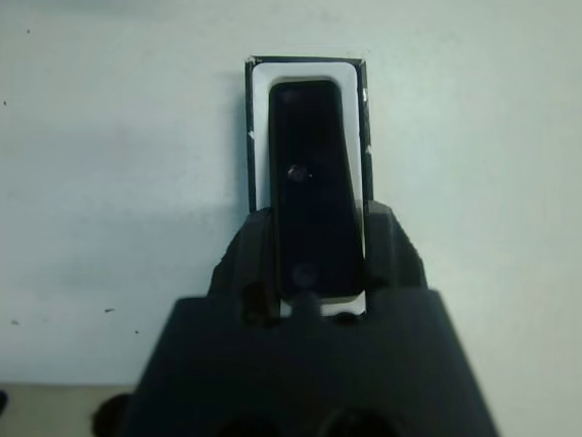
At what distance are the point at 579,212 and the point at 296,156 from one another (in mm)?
162

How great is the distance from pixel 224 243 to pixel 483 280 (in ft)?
0.42

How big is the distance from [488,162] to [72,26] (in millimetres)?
210

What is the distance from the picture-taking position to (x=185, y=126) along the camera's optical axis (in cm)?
14.3

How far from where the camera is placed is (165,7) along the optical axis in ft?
0.48

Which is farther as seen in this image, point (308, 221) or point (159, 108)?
point (159, 108)

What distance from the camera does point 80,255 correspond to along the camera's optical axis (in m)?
0.14

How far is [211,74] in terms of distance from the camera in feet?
0.48

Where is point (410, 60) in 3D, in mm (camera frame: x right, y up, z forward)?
(61, 81, 153)

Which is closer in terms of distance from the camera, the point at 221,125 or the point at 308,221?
the point at 308,221

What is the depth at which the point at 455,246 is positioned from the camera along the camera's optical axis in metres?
0.15

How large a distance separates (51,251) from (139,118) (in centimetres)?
6.8

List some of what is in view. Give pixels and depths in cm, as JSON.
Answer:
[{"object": "white tray", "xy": [259, 116], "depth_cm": 12.0}]

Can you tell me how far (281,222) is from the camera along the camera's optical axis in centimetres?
10.4

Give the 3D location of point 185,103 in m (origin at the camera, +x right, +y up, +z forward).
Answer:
(-0.048, 0.052, 0.144)

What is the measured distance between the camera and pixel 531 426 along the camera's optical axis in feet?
0.47

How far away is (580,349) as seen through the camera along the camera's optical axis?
0.15 metres

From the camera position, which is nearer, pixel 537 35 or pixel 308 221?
pixel 308 221
